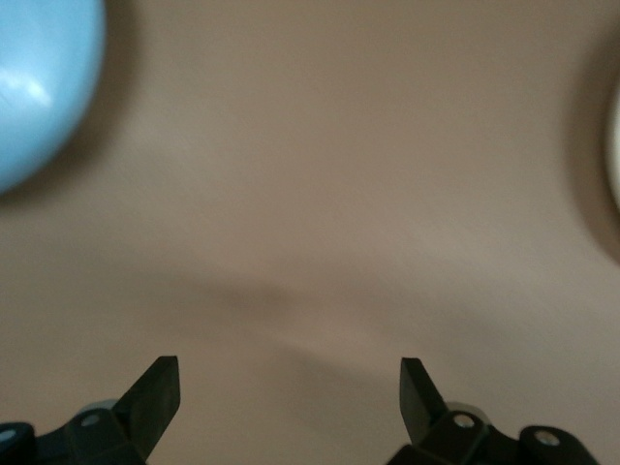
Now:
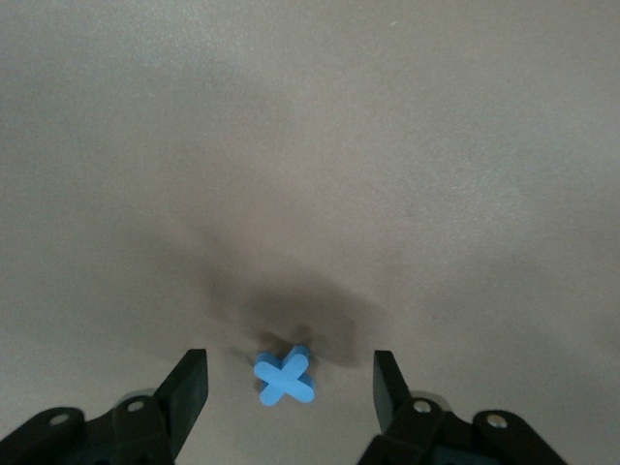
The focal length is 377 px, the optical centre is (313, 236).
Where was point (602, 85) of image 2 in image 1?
[606, 449]
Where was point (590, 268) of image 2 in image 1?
out of view
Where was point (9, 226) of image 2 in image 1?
out of view
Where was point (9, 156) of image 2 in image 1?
out of view
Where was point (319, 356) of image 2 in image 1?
out of view
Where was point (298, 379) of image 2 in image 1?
out of view
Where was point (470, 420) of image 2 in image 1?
on the gripper
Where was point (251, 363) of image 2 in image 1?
out of view
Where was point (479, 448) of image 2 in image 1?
on the gripper
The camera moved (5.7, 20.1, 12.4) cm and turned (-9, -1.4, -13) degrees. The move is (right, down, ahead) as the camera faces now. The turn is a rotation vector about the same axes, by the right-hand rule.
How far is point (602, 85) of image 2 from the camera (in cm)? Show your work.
Match in image 1: (606, 449)
Lens distortion: small
Corrected for the turn = (606, 449) rotated by (9, 1.4, 13) degrees = (550, 435)
Parallax in y = 435 - 85 = 350 px
Pixels from centre = 435 - 236 = 199 px
Depth = (focal length * move down - pixels from centre * move ahead) / parallax = (377 * 20.1 - 199 * 12.4) / 350 = (7577.7 - 2467.6) / 350 = 5110.1 / 350 = 14.6 cm
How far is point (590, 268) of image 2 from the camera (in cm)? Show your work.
Match in image 1: out of view, so can't triangulate
Estimated depth: about 16.0 cm
